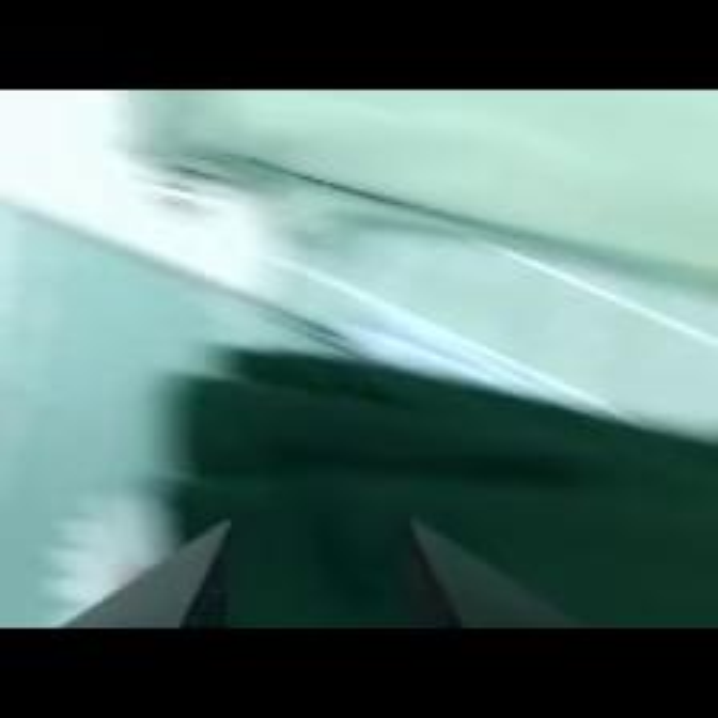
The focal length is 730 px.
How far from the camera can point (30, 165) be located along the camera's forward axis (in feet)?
1.42

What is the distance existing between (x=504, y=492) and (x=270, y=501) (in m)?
0.13

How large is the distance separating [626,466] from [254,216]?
246 millimetres

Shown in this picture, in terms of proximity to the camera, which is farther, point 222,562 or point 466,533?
point 466,533

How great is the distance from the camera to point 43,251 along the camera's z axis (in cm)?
43.5

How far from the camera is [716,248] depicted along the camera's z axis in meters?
0.39

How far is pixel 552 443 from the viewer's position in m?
0.39

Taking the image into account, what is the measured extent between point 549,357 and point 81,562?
0.29 m

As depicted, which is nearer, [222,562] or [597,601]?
[222,562]

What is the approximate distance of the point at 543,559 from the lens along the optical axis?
39.2cm

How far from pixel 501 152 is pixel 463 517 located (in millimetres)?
200

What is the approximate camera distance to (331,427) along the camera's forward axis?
409 mm

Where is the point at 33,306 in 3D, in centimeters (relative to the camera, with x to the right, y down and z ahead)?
(-16.5, -5.6, 43.7)

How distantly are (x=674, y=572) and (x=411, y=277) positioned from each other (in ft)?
0.69

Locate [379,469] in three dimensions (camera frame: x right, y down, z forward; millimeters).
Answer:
(38, 38, 405)

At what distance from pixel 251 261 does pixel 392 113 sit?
11.4cm

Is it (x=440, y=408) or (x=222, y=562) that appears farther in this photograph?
(x=440, y=408)

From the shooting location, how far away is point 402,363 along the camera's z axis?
0.41m

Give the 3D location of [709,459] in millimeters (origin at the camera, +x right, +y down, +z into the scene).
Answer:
(209, 31, 387)

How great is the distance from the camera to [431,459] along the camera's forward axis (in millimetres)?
401

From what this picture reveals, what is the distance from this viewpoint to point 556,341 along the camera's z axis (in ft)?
1.30
